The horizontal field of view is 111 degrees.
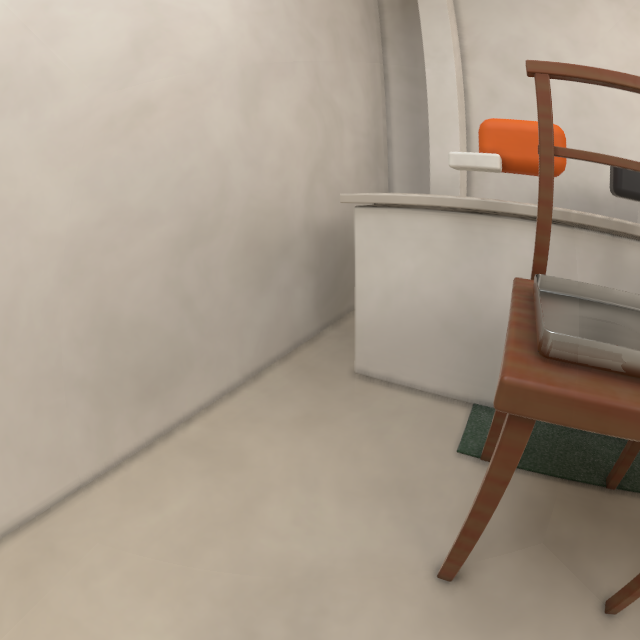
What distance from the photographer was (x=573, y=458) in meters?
0.694

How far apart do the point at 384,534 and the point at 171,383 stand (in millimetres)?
734

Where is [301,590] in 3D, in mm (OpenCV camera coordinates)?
(-36, 526, 490)

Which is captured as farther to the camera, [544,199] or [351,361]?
[351,361]

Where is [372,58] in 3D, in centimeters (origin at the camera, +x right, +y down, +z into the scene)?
(32.2, -160.6, 156.3)

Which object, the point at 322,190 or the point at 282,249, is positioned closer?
the point at 282,249

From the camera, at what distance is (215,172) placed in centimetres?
92.0

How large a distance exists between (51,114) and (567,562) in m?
1.514

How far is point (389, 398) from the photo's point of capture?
1089mm

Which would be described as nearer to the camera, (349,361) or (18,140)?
(18,140)

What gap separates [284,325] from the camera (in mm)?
1369

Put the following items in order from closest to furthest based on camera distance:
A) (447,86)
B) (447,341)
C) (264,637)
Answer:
(264,637) < (447,341) < (447,86)

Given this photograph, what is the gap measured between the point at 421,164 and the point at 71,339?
2002 mm

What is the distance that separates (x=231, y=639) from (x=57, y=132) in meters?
1.100

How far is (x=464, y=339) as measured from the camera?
0.958 meters

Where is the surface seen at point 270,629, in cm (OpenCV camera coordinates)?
(-9.0, 56.2, 40.7)

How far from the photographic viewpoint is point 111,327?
29.05 inches

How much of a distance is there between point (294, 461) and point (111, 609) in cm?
60.9

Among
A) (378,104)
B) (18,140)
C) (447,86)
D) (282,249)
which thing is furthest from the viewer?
(378,104)

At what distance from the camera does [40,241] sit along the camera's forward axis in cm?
53.6

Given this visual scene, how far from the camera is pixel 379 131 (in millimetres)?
1787

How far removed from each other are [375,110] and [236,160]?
1.205 metres

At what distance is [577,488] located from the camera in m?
0.606
